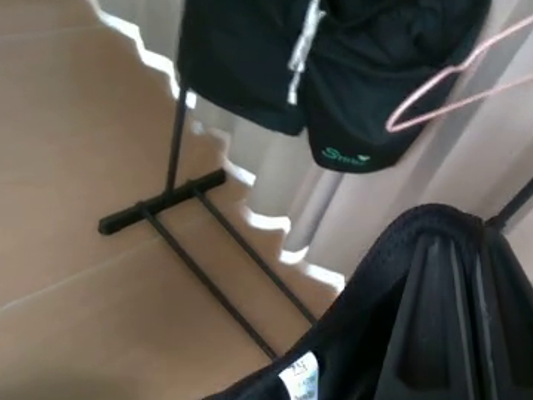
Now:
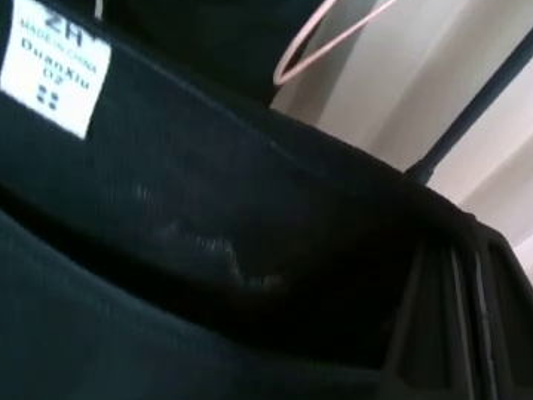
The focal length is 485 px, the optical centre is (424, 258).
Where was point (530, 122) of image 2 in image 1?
out of view
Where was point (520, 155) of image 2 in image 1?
out of view
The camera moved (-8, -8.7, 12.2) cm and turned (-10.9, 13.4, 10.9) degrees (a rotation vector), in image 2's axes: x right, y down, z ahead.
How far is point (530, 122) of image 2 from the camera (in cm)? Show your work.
Same point in image 1: out of view, so can't triangulate
Depth ≈ 76.7 cm
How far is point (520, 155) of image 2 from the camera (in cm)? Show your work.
Same point in image 1: out of view, so can't triangulate
Depth ≈ 82.8 cm
